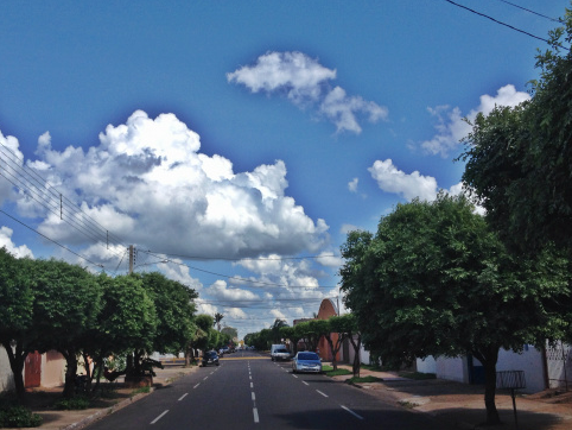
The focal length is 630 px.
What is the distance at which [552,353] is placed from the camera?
2288 cm

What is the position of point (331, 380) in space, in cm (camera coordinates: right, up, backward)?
(284, -1032, -3893)

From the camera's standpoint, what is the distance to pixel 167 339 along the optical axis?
108 feet

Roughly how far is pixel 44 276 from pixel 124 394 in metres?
13.4

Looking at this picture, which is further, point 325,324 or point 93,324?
point 325,324

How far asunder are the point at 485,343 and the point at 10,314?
10.7m

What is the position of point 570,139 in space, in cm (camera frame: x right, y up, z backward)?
(310, 82, -697)

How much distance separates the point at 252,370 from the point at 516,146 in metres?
46.6

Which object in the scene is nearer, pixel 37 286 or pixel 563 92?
pixel 563 92

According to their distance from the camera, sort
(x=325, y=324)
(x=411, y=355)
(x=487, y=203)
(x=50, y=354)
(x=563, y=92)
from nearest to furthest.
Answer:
(x=563, y=92)
(x=487, y=203)
(x=411, y=355)
(x=50, y=354)
(x=325, y=324)

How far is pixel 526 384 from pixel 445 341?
12145 mm

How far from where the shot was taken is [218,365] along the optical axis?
70.5 m

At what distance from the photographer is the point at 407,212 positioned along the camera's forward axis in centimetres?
1704

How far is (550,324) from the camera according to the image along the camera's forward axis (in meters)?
13.9

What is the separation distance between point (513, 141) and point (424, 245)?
5.80 metres

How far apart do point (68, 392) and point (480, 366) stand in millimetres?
18042

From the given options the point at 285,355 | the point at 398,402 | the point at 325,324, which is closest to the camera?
the point at 398,402

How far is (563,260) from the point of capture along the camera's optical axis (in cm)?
1426

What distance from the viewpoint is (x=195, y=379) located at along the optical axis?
1653 inches

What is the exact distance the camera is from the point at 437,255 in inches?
574

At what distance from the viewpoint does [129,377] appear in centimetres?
3325

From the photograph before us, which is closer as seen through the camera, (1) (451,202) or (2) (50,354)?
(1) (451,202)

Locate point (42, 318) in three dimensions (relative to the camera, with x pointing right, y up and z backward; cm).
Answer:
(-664, -283, -1674)
